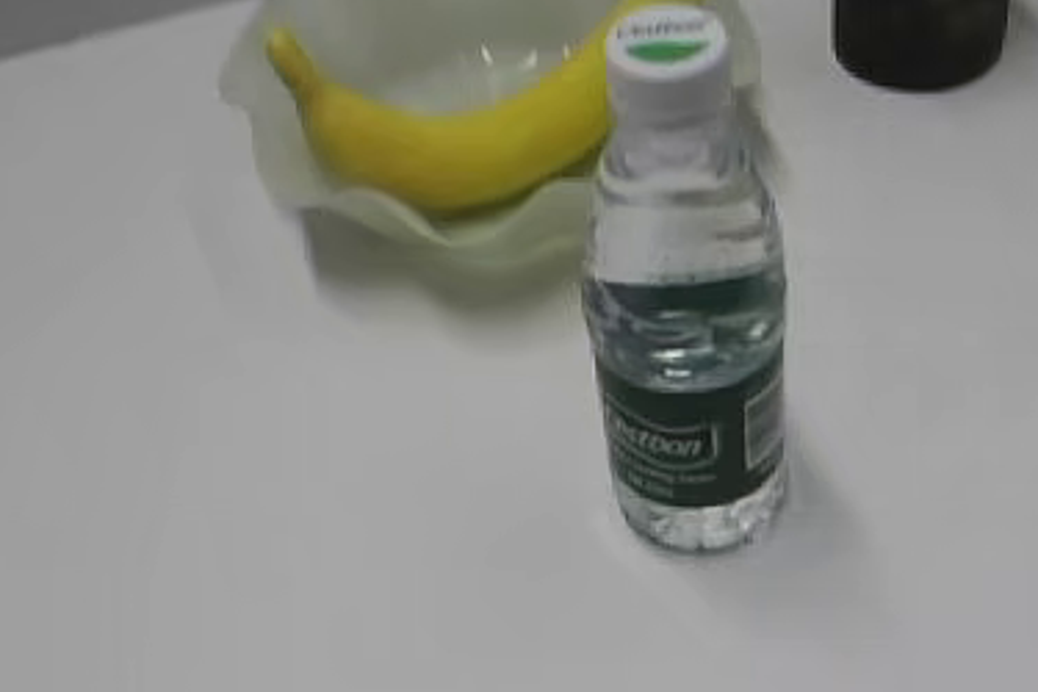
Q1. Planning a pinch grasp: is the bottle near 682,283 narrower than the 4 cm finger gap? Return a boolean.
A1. false

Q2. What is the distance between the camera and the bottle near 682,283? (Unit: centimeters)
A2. 36

